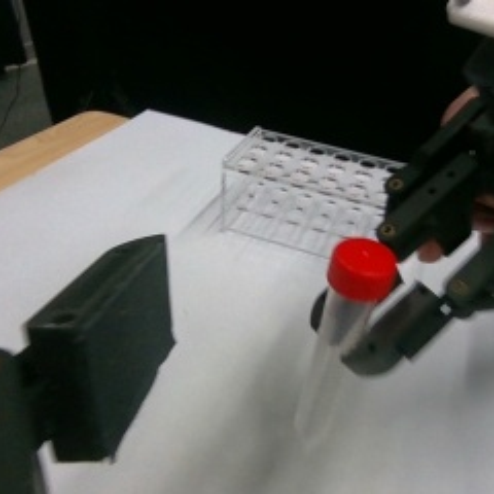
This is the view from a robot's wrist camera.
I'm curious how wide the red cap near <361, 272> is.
Side to side, the width of the red cap near <361, 272> is about 2.2 cm.
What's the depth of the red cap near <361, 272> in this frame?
The depth at the red cap near <361, 272> is 13.8 cm.
